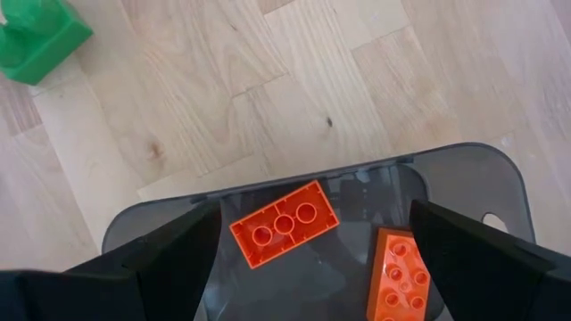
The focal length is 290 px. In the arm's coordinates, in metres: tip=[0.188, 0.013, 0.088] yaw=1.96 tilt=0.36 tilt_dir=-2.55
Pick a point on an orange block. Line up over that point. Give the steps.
Orange block: pixel (298, 218)
Spot straight below the gripper: (312, 192)
Offset right in the picture ≈ -0.009 m
Offset up in the picture ≈ -0.016 m
Picture right, in the arm's axes = (cos(yaw), sin(yaw)) = (cos(1.96), sin(1.96)) = (-0.379, 0.925)
Picture up, in the arm's axes = (-sin(yaw), cos(yaw)) = (-0.925, -0.379)
Move = offset right * picture right + offset up * picture up = -0.009 * (-0.379, 0.925) + (-0.016) * (-0.925, -0.379) = (0.018, -0.002) m
Target = tip + move = (0.188, 0.013) + (0.018, -0.002) = (0.206, 0.011) m
Length of the move = sqrt(0.018^2 + (-0.002)^2) = 0.018 m
Lined up to begin with (within 0.02 m)? 0.018 < 0.02, so yes
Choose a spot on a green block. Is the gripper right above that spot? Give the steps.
Green block: pixel (45, 31)
Spot straight below the gripper: (312, 192)
Offset right in the picture ≈ -0.179 m
Offset up in the picture ≈ 0.105 m
Picture right, in the arm's axes = (cos(yaw), sin(yaw)) = (cos(1.96), sin(1.96)) = (-0.379, 0.925)
Picture up, in the arm's axes = (-sin(yaw), cos(yaw)) = (-0.925, -0.379)
Move = offset right * picture right + offset up * picture up = -0.179 * (-0.379, 0.925) + 0.105 * (-0.925, -0.379) = (-0.029, -0.205) m
Target = tip + move = (0.188, 0.013) + (-0.029, -0.205) = (0.159, -0.192) m
Length of the move = sqrt((-0.029)^2 + (-0.205)^2) = 0.207 m
Lined up (within 0.02 m)? 0.207 >= 0.02, so no
